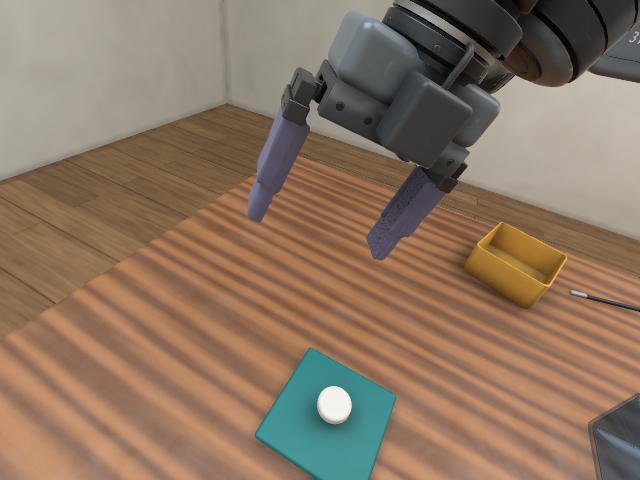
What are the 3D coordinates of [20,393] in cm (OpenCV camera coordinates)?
(-31.0, 15.9, 33.2)

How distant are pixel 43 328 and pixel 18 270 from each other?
4.343ft

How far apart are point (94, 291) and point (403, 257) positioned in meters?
0.483

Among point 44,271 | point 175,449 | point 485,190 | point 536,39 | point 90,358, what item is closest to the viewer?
point 536,39

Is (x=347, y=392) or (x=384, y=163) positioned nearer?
(x=347, y=392)

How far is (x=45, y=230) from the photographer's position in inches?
60.30

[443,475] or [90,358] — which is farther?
[90,358]

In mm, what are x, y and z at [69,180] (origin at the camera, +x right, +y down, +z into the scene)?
(-1446, -343, 1855)

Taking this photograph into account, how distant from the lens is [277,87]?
111.52 inches

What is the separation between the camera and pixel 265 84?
9.411 ft

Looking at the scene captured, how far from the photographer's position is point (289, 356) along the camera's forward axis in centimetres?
40.5

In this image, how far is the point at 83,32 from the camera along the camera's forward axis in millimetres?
1848

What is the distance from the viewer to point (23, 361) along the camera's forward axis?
356 millimetres

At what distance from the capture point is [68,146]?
6.598 ft

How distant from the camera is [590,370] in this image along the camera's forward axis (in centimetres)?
45.3

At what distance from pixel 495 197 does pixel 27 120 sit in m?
3.034

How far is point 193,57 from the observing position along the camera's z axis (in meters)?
2.597

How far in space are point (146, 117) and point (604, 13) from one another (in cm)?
280.5

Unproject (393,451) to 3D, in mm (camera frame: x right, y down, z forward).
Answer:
(78, 224, 340)

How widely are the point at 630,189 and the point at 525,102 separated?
89.6 centimetres

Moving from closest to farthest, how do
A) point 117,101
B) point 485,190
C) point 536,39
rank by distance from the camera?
point 536,39 < point 117,101 < point 485,190

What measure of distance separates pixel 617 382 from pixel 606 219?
2.452 m

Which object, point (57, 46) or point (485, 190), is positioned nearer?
point (57, 46)
